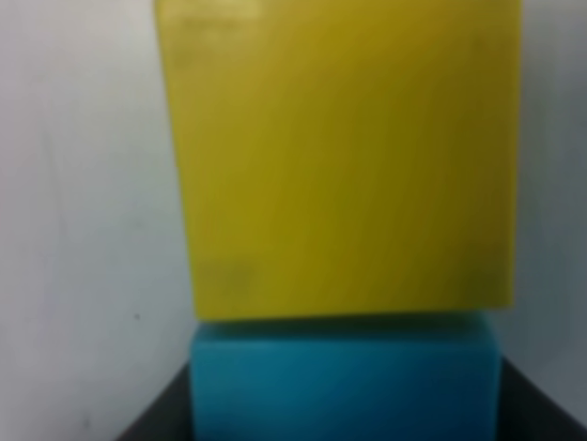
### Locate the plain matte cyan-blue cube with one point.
(x=343, y=400)

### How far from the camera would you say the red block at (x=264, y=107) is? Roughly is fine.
red block not found

